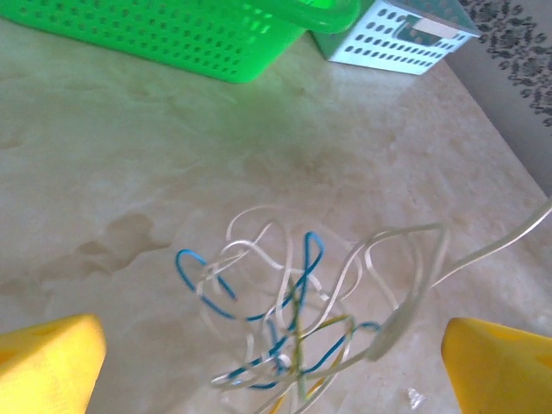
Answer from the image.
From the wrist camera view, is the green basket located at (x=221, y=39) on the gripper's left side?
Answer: yes
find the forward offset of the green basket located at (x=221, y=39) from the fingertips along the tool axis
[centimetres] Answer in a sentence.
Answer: Looking down the gripper's axis, the fingertips are behind the green basket located at (x=221, y=39) by 17.7 cm.
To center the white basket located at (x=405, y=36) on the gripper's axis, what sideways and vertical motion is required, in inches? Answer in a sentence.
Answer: To center the white basket located at (x=405, y=36) on the tool axis, the gripper moves 5.6 in right and 3.2 in up.
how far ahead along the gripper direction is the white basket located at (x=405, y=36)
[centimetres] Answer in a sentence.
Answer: The along-axis distance from the fingertips to the white basket located at (x=405, y=36) works out to 34.0 cm.
